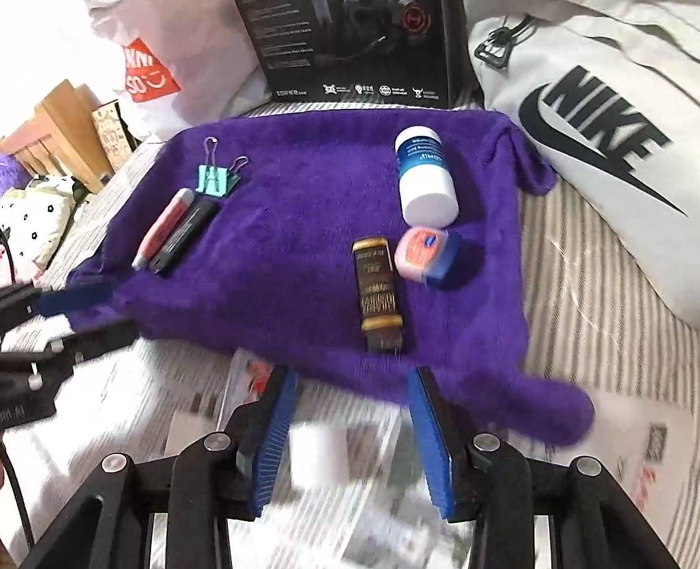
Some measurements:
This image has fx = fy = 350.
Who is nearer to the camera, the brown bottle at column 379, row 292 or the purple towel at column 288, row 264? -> The brown bottle
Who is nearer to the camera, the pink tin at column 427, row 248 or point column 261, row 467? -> Point column 261, row 467
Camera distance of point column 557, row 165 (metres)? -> Roughly 0.22 metres
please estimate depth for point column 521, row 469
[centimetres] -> Roughly 7 centimetres
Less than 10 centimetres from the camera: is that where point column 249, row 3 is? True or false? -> False
